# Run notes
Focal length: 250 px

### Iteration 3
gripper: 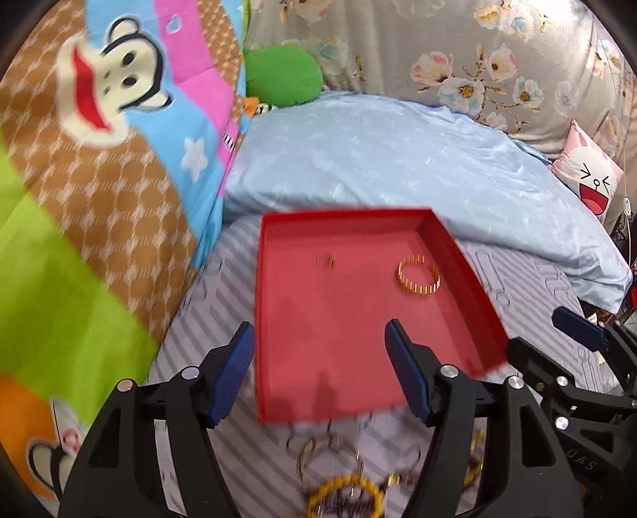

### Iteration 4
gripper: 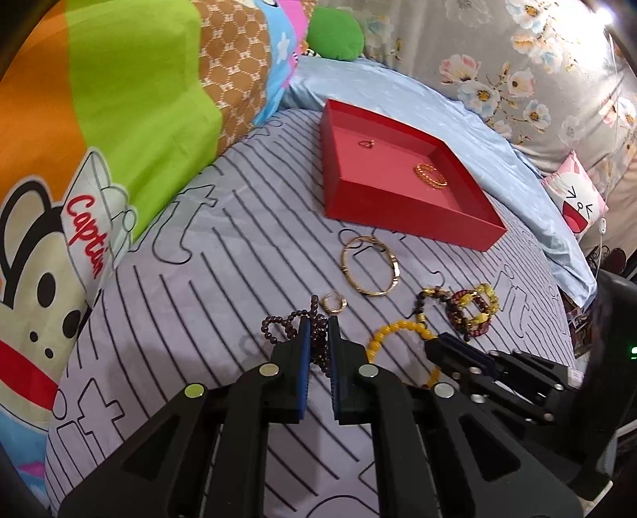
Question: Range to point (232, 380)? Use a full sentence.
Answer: Seen from the camera, point (232, 380) lies at a depth of 135 millimetres.

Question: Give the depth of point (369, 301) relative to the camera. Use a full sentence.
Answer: Relative to the camera, point (369, 301) sits at a depth of 197 millimetres.

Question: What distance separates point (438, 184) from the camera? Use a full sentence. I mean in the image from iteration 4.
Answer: The camera's distance to point (438, 184) comes out to 347 millimetres.

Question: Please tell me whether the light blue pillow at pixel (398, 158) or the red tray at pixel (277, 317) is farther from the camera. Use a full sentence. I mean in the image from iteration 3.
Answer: In terms of distance to the camera, between the light blue pillow at pixel (398, 158) and the red tray at pixel (277, 317) the larger belongs to the light blue pillow.

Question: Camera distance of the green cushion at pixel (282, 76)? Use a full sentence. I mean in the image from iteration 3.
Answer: The distance from the camera to the green cushion at pixel (282, 76) is 670 millimetres.

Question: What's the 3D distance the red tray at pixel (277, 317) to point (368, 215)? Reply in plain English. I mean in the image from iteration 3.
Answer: Straight-line distance, the red tray at pixel (277, 317) to point (368, 215): 179 millimetres.

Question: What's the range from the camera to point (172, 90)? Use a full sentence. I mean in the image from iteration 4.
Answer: Point (172, 90) lies at roughly 168 millimetres from the camera.

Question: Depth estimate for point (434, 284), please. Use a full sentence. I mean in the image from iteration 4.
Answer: The photo places point (434, 284) at a depth of 228 millimetres.

